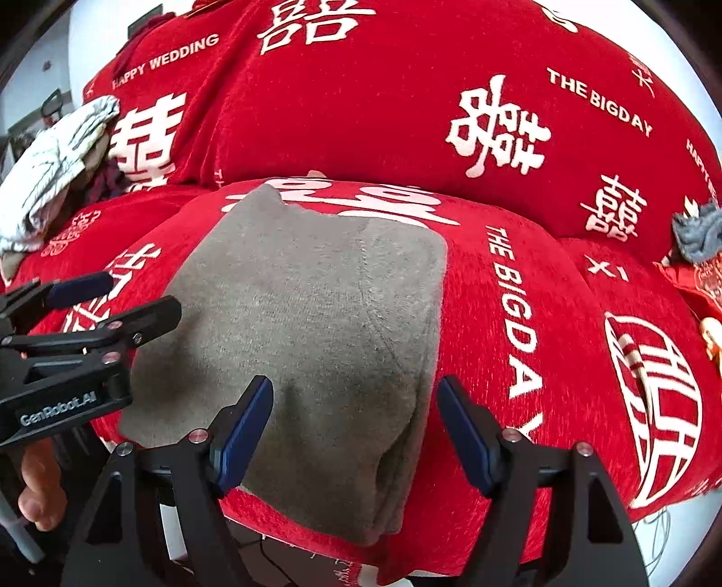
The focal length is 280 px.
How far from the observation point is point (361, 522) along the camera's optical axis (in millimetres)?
106

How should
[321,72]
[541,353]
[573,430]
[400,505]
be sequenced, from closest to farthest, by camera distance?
[400,505] → [573,430] → [541,353] → [321,72]

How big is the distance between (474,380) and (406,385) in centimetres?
8.1

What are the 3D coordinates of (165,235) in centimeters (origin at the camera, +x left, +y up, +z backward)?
(28.8, 10.9, -34.1)

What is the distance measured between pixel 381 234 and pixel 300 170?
37.6cm

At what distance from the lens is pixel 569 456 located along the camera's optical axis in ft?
0.20

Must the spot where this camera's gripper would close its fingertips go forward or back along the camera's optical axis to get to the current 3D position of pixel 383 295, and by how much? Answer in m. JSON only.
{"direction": "forward", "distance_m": 0.048}

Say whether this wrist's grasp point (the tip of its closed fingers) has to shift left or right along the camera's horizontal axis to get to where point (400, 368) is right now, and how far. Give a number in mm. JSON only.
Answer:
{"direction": "right", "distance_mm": 23}

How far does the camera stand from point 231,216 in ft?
0.77

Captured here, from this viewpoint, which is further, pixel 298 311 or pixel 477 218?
pixel 477 218

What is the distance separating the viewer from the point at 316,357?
14.9cm

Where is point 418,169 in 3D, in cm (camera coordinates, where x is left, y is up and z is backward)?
(-11.5, 25.1, -45.2)

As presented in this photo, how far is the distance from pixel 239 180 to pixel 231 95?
213mm

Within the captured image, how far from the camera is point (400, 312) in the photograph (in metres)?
0.17

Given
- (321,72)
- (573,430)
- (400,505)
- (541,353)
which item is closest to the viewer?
(400,505)

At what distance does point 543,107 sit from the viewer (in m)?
0.32

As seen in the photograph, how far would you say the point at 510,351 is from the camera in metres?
0.21

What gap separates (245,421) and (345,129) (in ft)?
1.62

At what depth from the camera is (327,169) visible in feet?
1.63

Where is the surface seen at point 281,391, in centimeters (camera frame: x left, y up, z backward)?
(3.8, -4.4, -13.9)

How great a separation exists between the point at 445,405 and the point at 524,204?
507 millimetres

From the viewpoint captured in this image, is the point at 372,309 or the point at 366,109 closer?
the point at 372,309

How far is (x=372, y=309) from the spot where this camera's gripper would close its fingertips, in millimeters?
54

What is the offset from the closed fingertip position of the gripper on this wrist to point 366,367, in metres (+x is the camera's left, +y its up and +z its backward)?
(-0.005, 0.005, -0.017)

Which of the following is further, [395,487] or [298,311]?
[298,311]

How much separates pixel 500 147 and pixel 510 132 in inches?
1.48

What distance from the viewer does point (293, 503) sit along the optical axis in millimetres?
114
